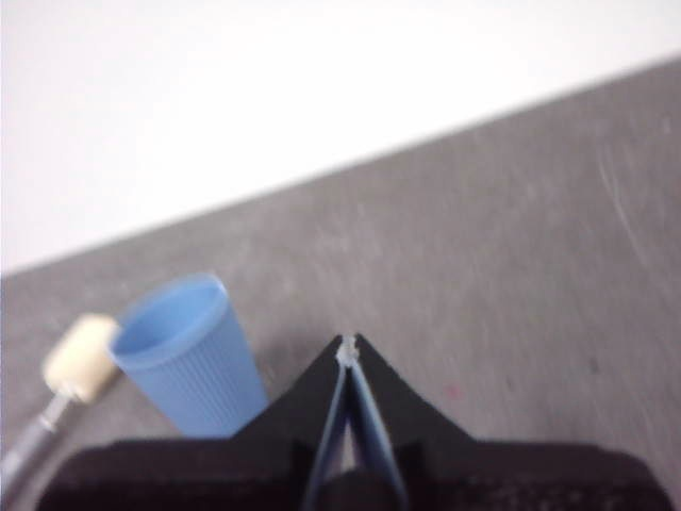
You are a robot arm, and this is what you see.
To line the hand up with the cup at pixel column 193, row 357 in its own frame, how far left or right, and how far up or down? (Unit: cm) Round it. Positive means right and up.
[-9, -9]
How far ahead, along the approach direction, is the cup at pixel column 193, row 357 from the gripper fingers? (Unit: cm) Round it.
13
